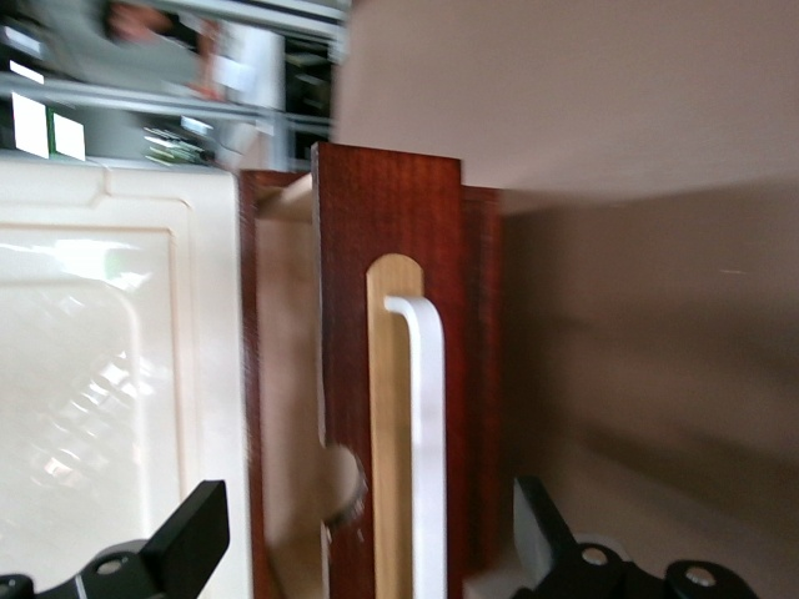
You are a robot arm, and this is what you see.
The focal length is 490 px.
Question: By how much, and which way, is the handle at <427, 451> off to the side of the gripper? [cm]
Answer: right by 2.3

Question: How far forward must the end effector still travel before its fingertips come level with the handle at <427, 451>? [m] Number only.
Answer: 0.044

